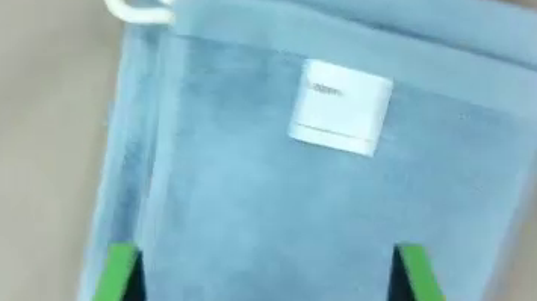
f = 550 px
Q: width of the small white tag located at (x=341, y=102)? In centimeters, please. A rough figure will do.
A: About 3 cm.
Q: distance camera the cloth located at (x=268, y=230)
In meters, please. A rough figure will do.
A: I'd say 0.22 m.
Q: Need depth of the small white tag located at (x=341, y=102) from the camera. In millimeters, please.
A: Around 209 mm.
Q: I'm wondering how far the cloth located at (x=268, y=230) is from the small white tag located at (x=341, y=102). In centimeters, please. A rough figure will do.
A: Just about 6 cm.
